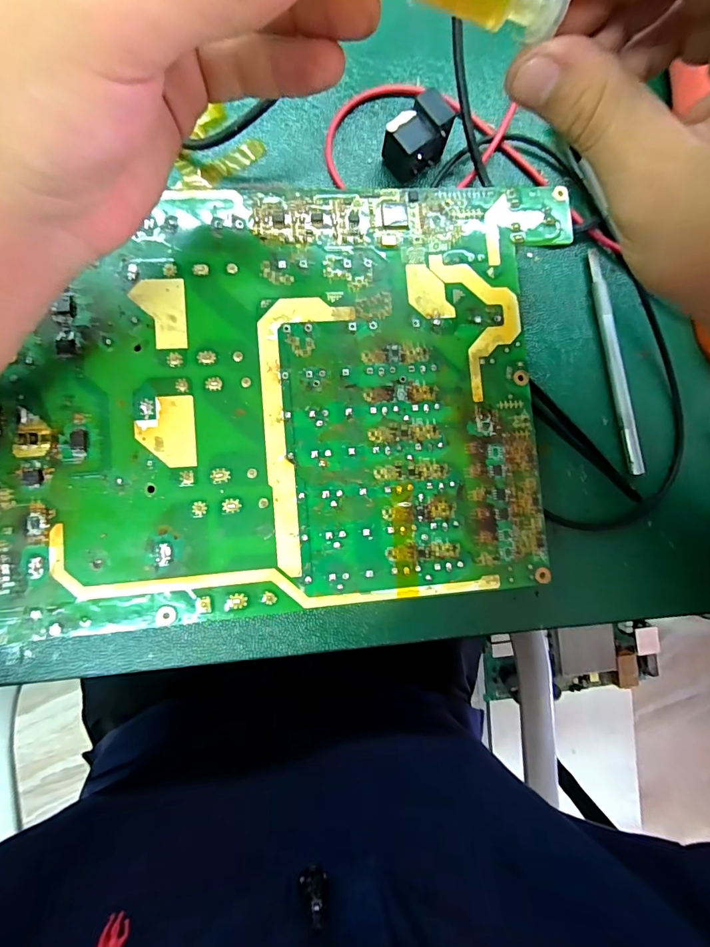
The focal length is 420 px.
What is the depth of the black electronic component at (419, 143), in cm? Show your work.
Edge pixels: (386, 168), (451, 107)
Physical size parallel to the image plane ≈ 4.9 cm
Apparent size = √((451 − 386)² + (168 − 107)²) = 89 px
Depth = focal length × physical size ÷ apparent size = 420 × 4.9 ÷ 89 = 23.1 cm
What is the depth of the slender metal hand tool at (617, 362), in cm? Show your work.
Edge pixels: (590, 249), (638, 476)
Physical size parallel to the image plane ≈ 13.5 cm
Apparent size = √((638 − 590)² + (476 − 249)²) = 232 px
Depth = focal length × physical size ÷ apparent size = 420 × 13.5 ÷ 232 = 24.4 cm
